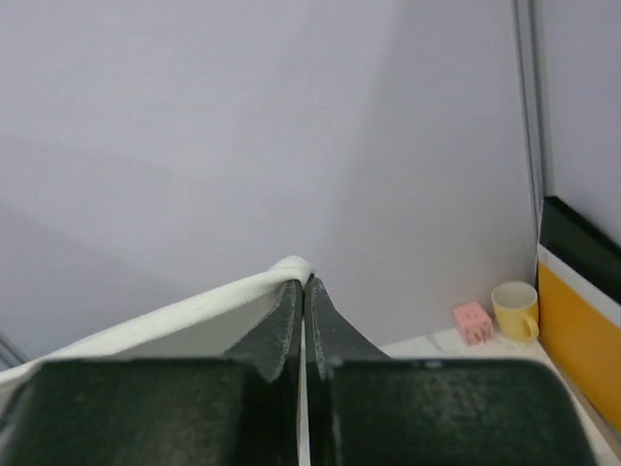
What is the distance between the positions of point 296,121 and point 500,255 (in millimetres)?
481

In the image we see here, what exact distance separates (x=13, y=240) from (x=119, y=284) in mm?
219

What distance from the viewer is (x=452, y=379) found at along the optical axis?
0.107ft

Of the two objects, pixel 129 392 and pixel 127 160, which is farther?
pixel 127 160

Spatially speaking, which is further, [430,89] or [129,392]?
[430,89]

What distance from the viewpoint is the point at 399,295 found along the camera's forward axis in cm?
82.4

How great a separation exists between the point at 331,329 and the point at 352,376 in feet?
0.202

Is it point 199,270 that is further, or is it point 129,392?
point 199,270

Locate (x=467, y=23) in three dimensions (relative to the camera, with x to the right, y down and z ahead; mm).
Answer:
(234, -313, 575)

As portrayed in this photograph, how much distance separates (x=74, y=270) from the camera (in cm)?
80.2

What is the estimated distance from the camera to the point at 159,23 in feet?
1.911

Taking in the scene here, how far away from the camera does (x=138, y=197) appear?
72.2 centimetres

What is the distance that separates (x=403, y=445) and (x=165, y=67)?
0.688 meters

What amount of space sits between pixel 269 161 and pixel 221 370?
0.669 metres

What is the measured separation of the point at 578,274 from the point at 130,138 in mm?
761

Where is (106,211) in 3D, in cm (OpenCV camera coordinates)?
(-38.8, -4.1, 73.7)

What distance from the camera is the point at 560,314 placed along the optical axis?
667 millimetres

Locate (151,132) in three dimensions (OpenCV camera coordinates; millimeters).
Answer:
(-272, -172, 663)

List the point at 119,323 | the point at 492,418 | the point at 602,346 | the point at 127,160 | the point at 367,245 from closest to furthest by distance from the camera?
the point at 492,418, the point at 602,346, the point at 127,160, the point at 367,245, the point at 119,323

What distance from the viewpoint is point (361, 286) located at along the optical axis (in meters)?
0.813

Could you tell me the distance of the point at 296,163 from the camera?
687 mm

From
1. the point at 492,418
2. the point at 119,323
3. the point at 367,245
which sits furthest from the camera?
the point at 119,323

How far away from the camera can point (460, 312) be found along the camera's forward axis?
822 mm
